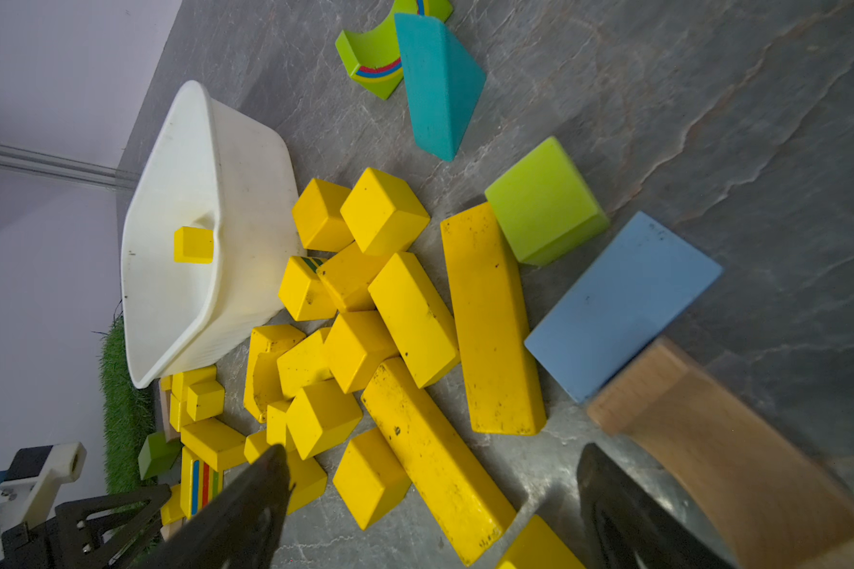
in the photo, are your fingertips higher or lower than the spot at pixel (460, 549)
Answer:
Higher
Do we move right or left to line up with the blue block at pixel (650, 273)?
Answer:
Right
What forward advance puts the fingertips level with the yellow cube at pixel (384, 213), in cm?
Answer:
9.2 cm
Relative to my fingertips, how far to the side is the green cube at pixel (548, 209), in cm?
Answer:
3.9 cm right
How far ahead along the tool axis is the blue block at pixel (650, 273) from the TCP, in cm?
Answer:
3.2 cm
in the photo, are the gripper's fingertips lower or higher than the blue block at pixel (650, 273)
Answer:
Lower
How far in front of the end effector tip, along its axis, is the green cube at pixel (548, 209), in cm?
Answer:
4.6 cm
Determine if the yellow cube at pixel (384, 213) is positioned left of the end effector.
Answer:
Yes
